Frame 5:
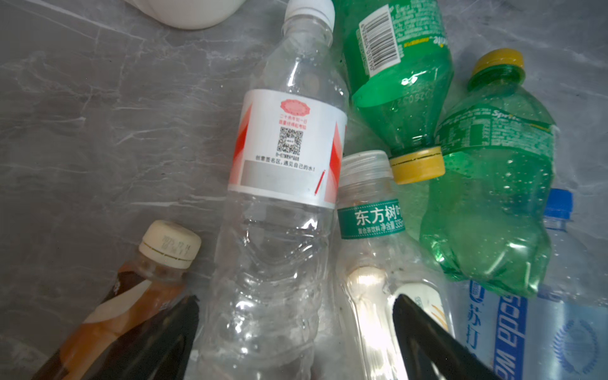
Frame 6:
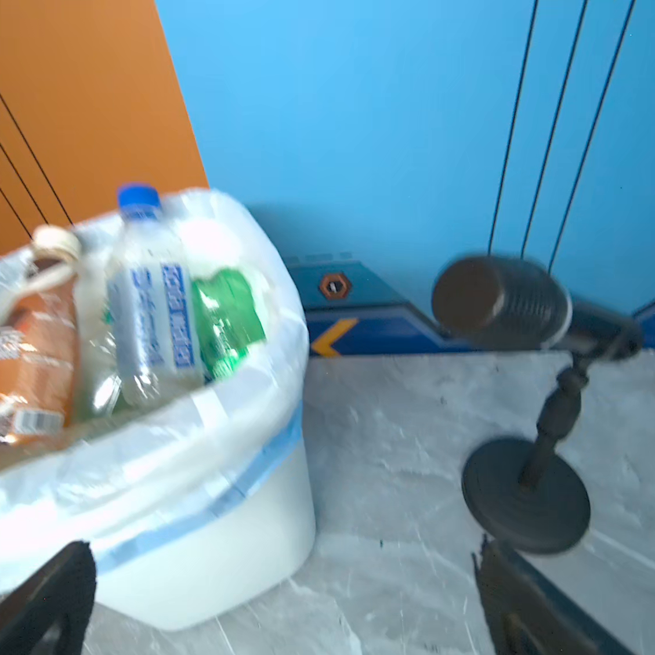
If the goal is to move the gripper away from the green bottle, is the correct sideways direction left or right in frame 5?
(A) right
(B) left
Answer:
(B) left
